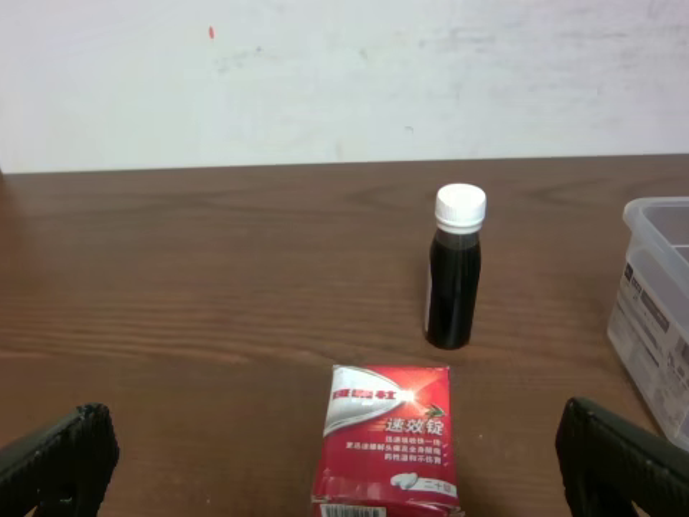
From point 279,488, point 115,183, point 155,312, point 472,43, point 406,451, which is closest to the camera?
point 406,451

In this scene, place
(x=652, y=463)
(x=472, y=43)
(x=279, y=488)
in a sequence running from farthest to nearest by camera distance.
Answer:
(x=472, y=43) > (x=279, y=488) > (x=652, y=463)

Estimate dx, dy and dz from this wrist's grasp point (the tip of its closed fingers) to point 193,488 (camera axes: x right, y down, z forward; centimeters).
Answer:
(-7.9, 9.4, 15.9)

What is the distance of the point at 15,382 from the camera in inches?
12.57

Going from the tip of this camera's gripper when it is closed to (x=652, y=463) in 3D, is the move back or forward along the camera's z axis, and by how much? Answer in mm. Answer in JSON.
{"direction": "back", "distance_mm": 25}

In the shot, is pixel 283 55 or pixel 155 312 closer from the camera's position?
pixel 155 312

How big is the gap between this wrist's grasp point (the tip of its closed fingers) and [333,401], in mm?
137

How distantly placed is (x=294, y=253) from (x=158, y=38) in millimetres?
308

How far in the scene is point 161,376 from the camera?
0.320m

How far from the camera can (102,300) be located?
39.2 centimetres

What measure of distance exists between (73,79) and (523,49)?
525 millimetres

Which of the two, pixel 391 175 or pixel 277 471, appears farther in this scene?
pixel 391 175

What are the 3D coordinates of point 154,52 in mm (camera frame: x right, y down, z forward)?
(-221, -239, 529)

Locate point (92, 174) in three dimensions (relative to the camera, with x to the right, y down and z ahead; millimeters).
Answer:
(-340, -113, 611)

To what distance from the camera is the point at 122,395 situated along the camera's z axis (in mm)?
307

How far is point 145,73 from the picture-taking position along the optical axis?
0.543 meters

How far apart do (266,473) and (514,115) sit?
1.567 ft

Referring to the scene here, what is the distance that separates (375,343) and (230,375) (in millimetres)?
105

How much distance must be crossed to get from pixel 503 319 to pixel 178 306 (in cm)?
25.8

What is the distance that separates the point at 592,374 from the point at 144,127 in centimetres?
55.2

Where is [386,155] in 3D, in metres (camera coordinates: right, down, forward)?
(0.052, -0.129, 0.588)

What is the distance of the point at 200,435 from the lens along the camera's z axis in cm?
28.1

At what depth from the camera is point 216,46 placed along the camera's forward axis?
0.524 meters

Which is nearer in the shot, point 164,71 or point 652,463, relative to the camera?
point 652,463

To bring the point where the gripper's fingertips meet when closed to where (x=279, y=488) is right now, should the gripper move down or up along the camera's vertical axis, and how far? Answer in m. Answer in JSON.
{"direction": "down", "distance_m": 0.092}

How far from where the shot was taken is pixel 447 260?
298 millimetres

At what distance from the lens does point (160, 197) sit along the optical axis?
546 millimetres
